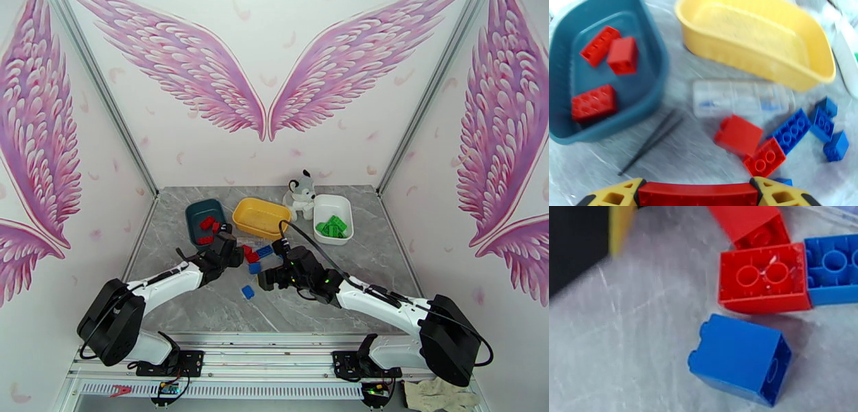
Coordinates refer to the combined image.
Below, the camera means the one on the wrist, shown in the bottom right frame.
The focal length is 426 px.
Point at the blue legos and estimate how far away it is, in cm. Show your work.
Location: (741, 358)
Endpoints: (728, 391), (753, 323)
Span in pixels = √((753 − 728)² + (391 − 323)²) = 72 px
True span ≈ 3.4 cm
Distance = focal length × true span / span in pixels = 426 × 3.4 / 72 = 20.1 cm
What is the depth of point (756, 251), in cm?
21.9
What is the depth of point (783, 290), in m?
0.210
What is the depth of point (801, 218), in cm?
24.1
